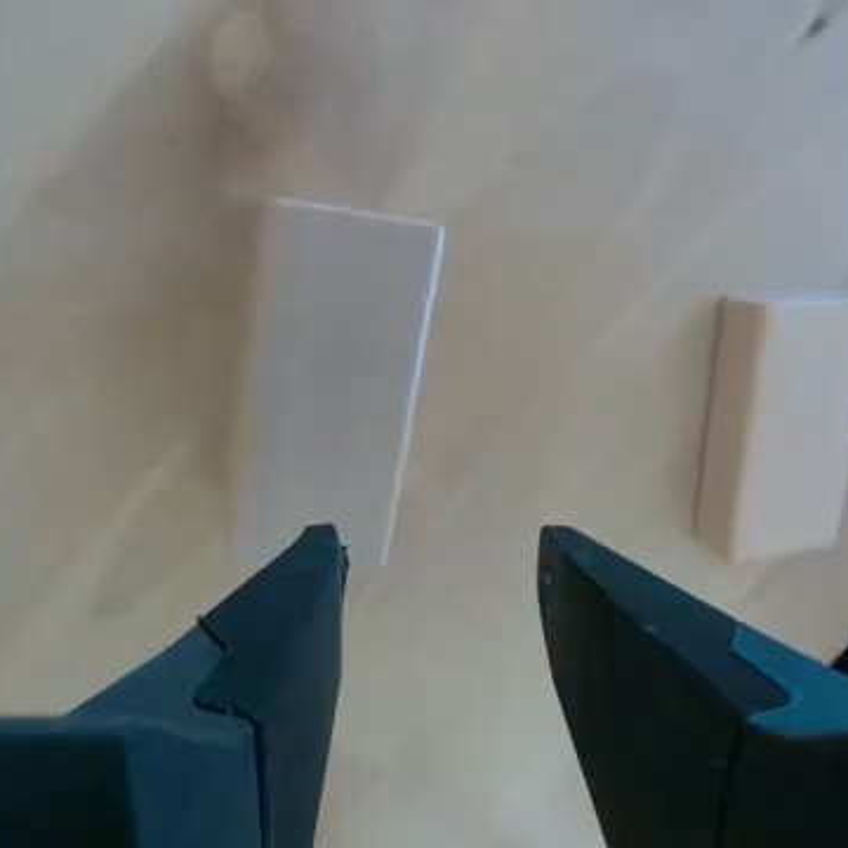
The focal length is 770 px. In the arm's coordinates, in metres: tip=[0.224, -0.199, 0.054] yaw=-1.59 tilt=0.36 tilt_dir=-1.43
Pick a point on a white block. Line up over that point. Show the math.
White block: pixel (347, 262)
Where the gripper would land: (310, 449)
Offset right in the picture ~ 0.008 m
Offset up in the picture ~ 0.038 m
Picture right, in the arm's axes = (cos(yaw), sin(yaw)) = (cos(-1.59), sin(-1.59)) = (-0.019, -1.000)
Picture up, in the arm's axes = (-sin(yaw), cos(yaw)) = (1.000, -0.019)
Move = offset right * picture right + offset up * picture up = 0.008 * (-0.019, -1.000) + 0.038 * (1.000, -0.019) = (0.038, -0.009) m
New position = tip + move = (0.224, -0.199) + (0.038, -0.009) = (0.262, -0.208) m
Length of the move = sqrt(0.038**2 + (-0.009)**2) = 0.039 m
Lined up already (within 0.02 m)? 0.039 >= 0.02, so no
